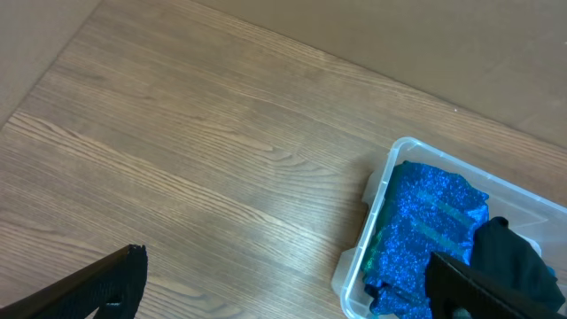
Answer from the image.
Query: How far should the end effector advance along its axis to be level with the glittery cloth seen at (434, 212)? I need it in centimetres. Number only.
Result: 27.5
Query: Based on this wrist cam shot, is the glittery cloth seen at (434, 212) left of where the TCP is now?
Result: Nope
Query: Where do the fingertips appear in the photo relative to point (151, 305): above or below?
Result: Above
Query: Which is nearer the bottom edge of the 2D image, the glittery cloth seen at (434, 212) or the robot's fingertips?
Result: The robot's fingertips
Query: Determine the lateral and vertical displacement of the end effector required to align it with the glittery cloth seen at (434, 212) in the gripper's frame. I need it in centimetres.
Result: right by 22.0; down by 18.1
